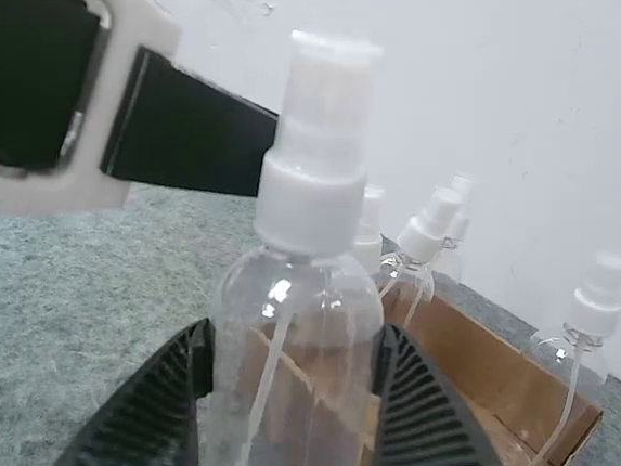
Question: Find the depth of the spot at pixel (271, 81). Report lengths in inches.
Answer: 25.4

Question: For this image, determine the depth of the spot at pixel (10, 234). Report lengths in inches.
Answer: 14.7

Question: Estimate, in the real 3D scene, the distance from the spot at pixel (140, 358) to the spot at pixel (434, 86). Report lengths in inches.
Answer: 15.0

